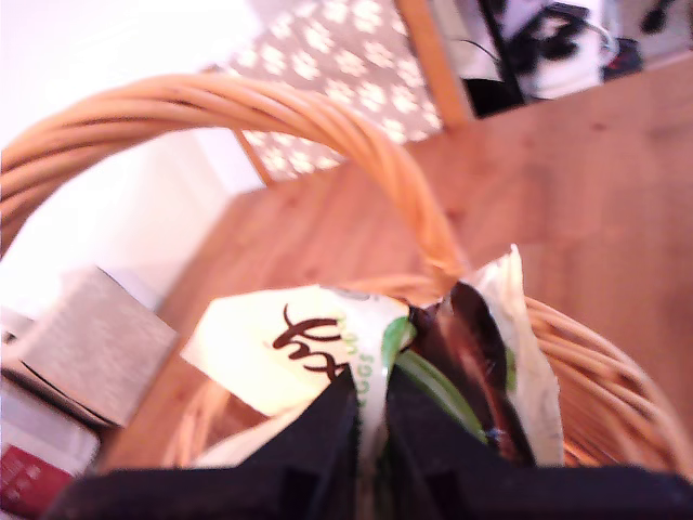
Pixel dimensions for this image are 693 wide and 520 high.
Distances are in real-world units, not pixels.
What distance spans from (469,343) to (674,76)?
41.9cm

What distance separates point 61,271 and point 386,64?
0.420m

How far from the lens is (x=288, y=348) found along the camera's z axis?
139 millimetres

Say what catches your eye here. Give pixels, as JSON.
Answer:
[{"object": "arched handle", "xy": [272, 108]}]

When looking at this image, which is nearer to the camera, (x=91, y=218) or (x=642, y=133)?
(x=642, y=133)

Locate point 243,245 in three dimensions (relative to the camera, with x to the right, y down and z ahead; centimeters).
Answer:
(-14.2, -2.7, 62.7)

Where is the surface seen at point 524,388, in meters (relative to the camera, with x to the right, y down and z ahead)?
(0.045, 0.032, 0.129)

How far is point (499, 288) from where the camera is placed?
148mm

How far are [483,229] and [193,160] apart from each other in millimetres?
468

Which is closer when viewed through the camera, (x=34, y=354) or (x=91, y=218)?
(x=34, y=354)

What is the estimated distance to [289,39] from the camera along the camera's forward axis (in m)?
0.575

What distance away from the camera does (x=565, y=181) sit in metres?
0.402

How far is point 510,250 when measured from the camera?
1.244ft

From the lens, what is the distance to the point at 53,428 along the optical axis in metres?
0.452

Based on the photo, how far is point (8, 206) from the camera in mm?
144

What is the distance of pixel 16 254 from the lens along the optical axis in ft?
1.651

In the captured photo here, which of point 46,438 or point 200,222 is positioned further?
point 200,222

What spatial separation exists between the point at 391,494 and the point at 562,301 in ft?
0.862
